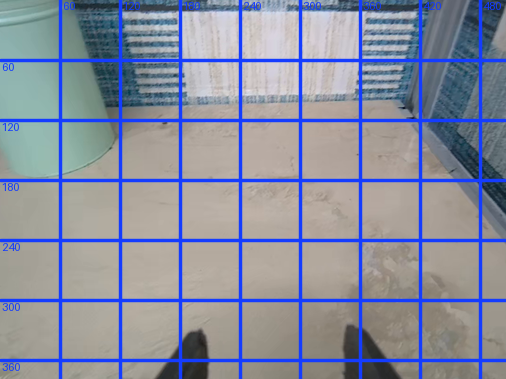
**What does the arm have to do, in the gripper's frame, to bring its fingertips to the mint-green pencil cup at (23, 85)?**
left 226 mm, up 23 mm, forward 221 mm

